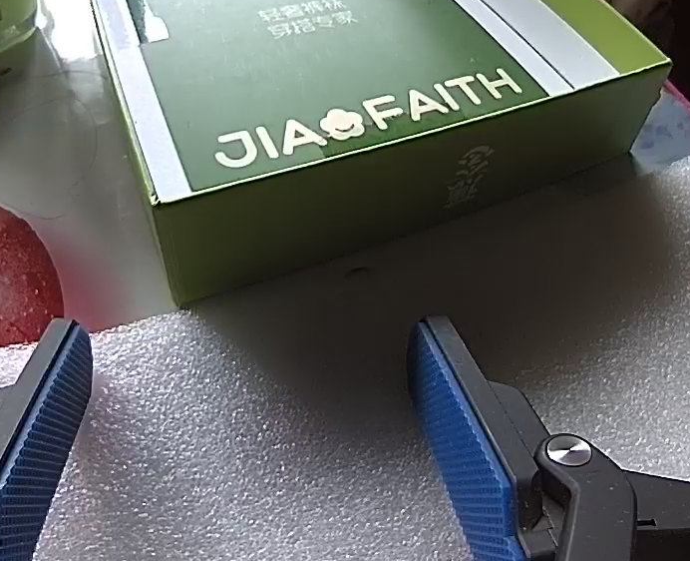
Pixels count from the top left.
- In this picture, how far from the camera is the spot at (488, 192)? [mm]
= 154
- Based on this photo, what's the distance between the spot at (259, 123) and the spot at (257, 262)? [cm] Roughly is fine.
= 5
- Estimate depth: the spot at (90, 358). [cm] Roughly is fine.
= 12
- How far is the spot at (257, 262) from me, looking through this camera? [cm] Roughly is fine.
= 13
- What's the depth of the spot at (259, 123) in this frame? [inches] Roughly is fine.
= 7
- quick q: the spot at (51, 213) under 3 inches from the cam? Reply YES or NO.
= NO
